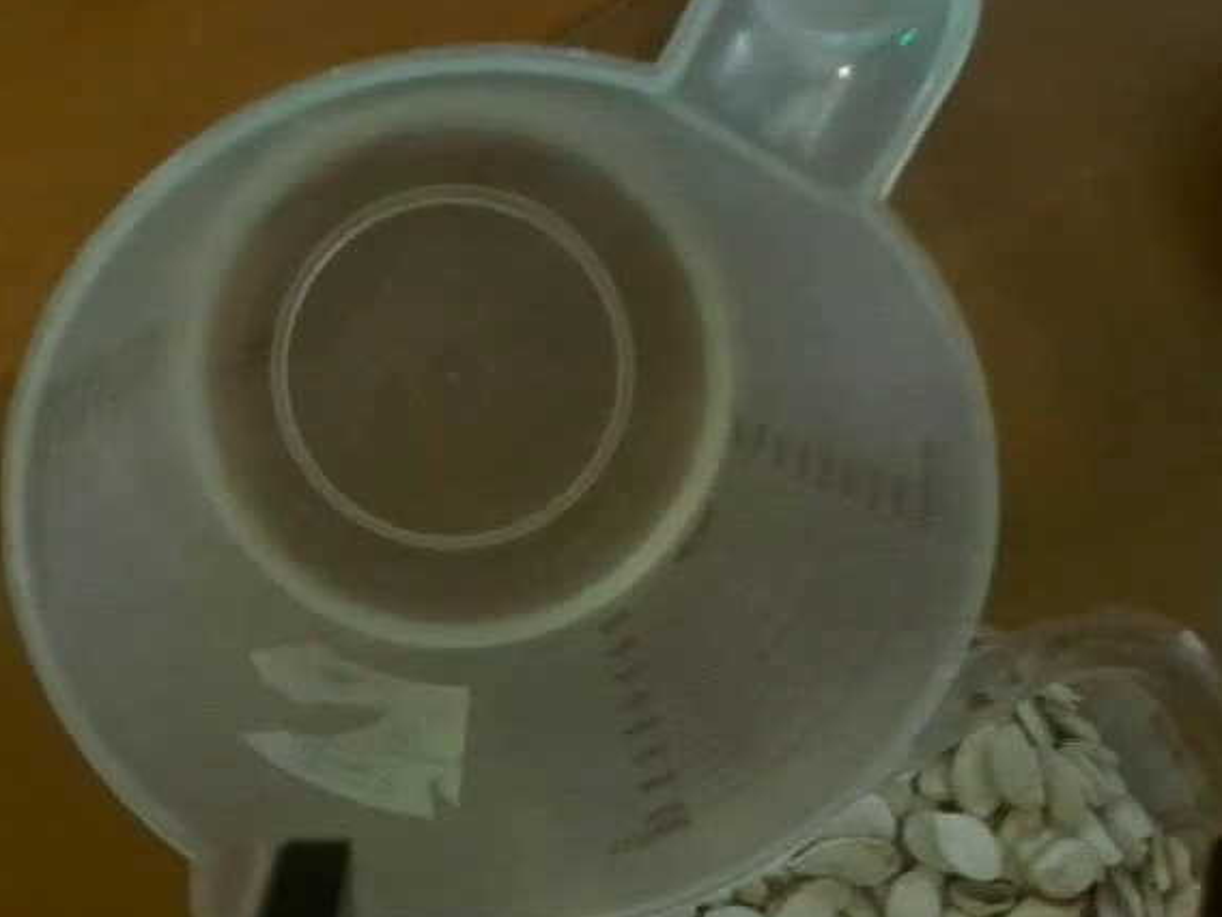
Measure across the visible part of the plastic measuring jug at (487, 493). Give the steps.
True size ≈ 13.3 cm
Edges: (38, 671), (954, 310)
Size in pixels = √((954 - 38)² + (671 - 310)²) = 985 px
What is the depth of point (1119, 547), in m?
0.356
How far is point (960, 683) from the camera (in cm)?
33.9
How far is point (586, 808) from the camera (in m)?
0.268
